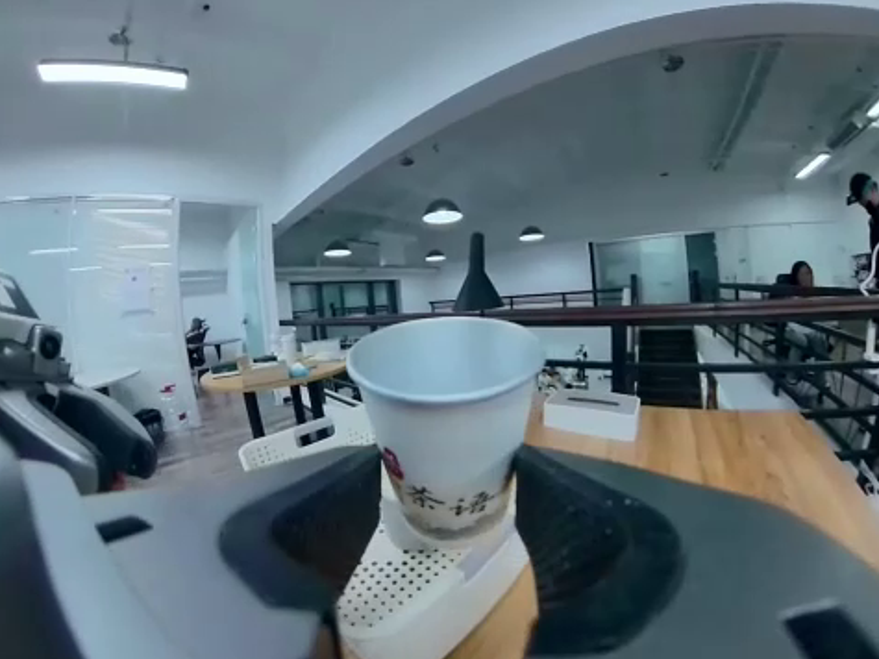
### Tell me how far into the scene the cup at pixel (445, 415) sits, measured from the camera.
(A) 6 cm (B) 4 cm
A

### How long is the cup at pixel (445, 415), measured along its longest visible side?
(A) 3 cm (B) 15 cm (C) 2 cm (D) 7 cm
D

